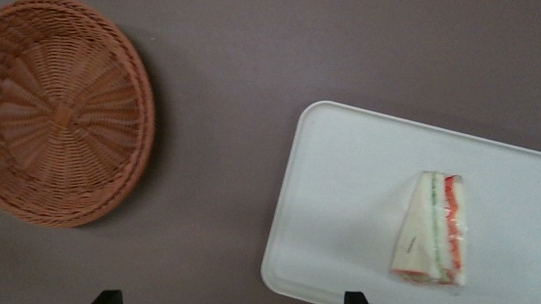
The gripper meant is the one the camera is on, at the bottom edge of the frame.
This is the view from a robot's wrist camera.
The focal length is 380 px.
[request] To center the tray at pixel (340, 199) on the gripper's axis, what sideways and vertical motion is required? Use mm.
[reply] right 114 mm, down 37 mm
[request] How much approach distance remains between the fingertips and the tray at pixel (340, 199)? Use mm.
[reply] 332 mm
